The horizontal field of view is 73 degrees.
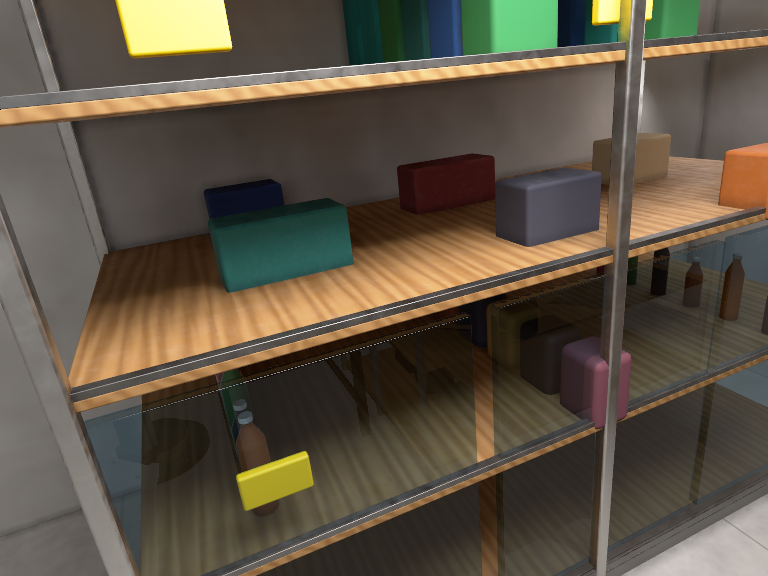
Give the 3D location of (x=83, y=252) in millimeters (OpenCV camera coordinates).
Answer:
(-1339, -158, 2305)

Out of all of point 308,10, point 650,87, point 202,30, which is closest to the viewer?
point 202,30

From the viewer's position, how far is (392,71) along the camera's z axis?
107.4 centimetres

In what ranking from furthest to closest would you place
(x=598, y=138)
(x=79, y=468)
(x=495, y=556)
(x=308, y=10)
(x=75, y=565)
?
(x=598, y=138), (x=75, y=565), (x=308, y=10), (x=495, y=556), (x=79, y=468)

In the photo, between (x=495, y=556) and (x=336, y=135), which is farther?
(x=336, y=135)

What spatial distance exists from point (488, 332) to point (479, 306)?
11.8cm

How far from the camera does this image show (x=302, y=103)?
2.266 meters

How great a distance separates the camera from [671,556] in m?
2.051

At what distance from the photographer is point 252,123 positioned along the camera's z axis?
2.207 m

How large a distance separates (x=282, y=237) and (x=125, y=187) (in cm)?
96.6

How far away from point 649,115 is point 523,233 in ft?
7.899

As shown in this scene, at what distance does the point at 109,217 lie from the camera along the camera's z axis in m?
2.092

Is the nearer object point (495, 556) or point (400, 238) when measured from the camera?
point (400, 238)

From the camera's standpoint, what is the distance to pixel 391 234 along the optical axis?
6.343ft

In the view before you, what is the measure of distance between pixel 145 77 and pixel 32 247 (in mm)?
896

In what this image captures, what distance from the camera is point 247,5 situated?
6.794ft

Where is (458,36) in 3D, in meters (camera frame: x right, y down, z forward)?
(0.218, -0.737, 1.516)

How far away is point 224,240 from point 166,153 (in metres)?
0.886

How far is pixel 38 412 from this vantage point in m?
2.424

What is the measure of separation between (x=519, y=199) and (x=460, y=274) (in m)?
0.347

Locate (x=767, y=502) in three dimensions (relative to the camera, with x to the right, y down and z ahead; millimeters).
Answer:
(1667, 932, 2249)

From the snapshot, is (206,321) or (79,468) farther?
(206,321)

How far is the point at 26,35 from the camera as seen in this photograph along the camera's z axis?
2.009m
